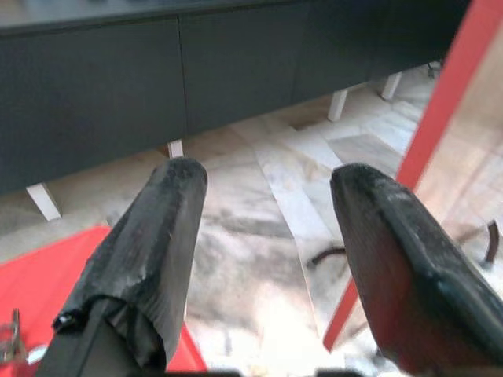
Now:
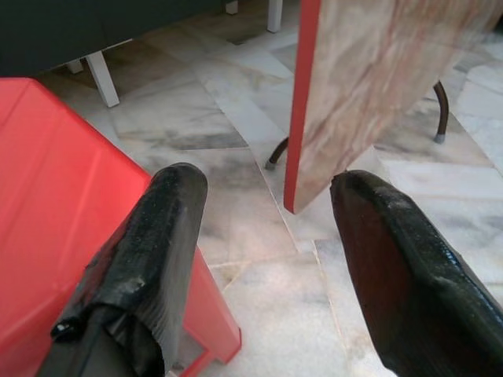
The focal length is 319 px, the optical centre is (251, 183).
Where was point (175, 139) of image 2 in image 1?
[228, 219]
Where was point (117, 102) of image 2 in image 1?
hidden
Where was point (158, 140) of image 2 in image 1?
[213, 217]
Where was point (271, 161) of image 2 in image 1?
[313, 261]
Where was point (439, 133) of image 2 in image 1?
[487, 261]
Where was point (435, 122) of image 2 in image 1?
[483, 246]
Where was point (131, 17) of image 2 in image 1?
[213, 115]
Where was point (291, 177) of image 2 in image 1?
[335, 333]
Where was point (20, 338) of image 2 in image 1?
out of view
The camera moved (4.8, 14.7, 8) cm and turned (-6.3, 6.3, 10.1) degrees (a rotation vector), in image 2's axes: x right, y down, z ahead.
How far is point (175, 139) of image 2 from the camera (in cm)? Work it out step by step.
Same point in image 1: (228, 219)
Lens distortion: small
Corrected for the turn = (228, 219) rotated by (6.3, -6.3, -10.1) degrees = (196, 191)
Parallax in y = 191 − 139 = 52 px
Pixels from centre = 191 − 183 = 8 px
Depth = (focal length × move down − pixels from centre × move ahead) ÷ parallax = (319 × 14.7 − 8 × 8) ÷ 52 = (4689.3 − 64) ÷ 52 = 4625.3 ÷ 52 = 88.9 cm
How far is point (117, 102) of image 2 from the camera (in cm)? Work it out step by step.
Same point in image 1: hidden, so can't triangulate
Depth by eye ≈ 95.5 cm
